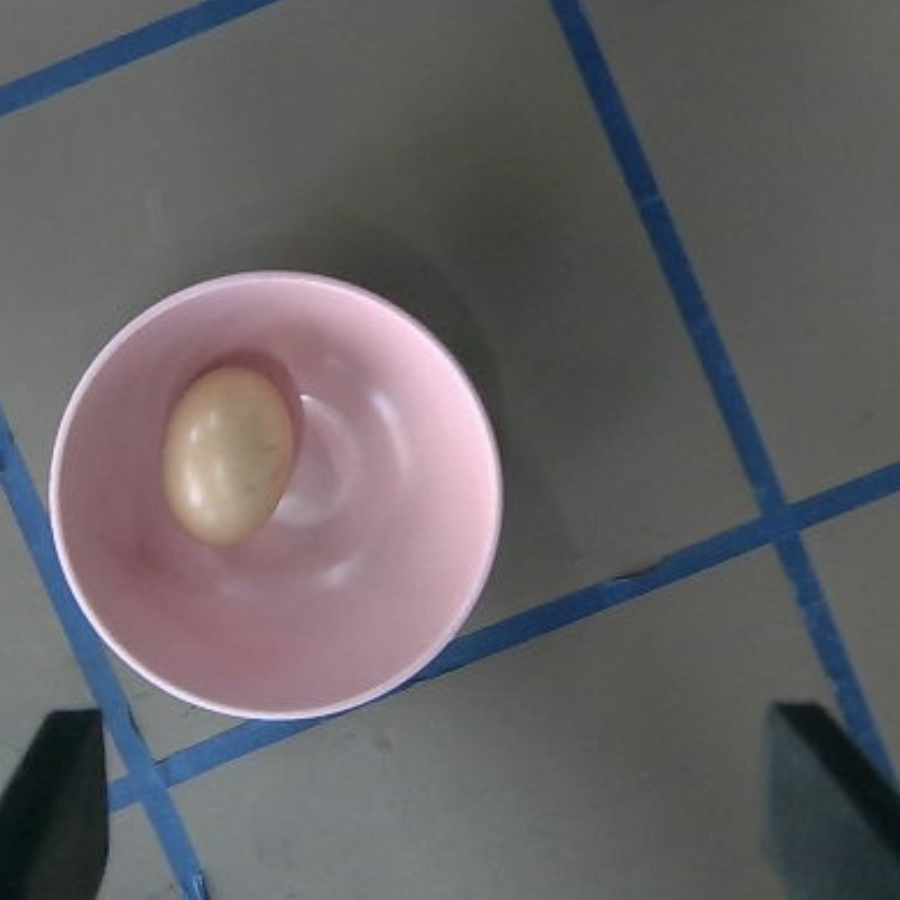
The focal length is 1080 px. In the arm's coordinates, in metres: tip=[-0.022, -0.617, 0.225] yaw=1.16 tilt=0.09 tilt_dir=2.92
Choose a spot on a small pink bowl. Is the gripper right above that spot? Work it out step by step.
Small pink bowl: at (384, 587)
Where the gripper would land: (392, 508)
Error right in the picture ≈ -0.003 m
Error up in the picture ≈ -0.024 m
Picture right, in the arm's axes = (cos(yaw), sin(yaw)) = (cos(1.16), sin(1.16)) = (0.399, 0.917)
Picture up, in the arm's axes = (-sin(yaw), cos(yaw)) = (-0.917, 0.399)
Move = error right × picture right + error up × picture up = -0.003 × (0.399, 0.917) + (-0.024) × (-0.917, 0.399) = (0.021, -0.012) m
New position = tip + move = (-0.022, -0.617) + (0.021, -0.012) = (-0.001, -0.629) m
Distance to move = √(0.021² + (-0.012)²) = 0.024 m
Lined up (within 0.02 m)? 0.024 ≥ 0.02, so no
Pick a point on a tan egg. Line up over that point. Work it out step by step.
Tan egg: at (231, 452)
Where the gripper would land: (392, 508)
Error right in the picture ≈ -0.053 m
Error up in the picture ≈ 0.021 m
Picture right, in the arm's axes = (cos(yaw), sin(yaw)) = (cos(1.16), sin(1.16)) = (0.399, 0.917)
Picture up, in the arm's axes = (-sin(yaw), cos(yaw)) = (-0.917, 0.399)
Move = error right × picture right + error up × picture up = -0.053 × (0.399, 0.917) + 0.021 × (-0.917, 0.399) = (-0.040, -0.040) m
New position = tip + move = (-0.022, -0.617) + (-0.040, -0.040) = (-0.062, -0.657) m
Distance to move = √((-0.040)² + (-0.040)²) = 0.057 m
Lined up already (within 0.02 m)? 0.057 ≥ 0.02, so no
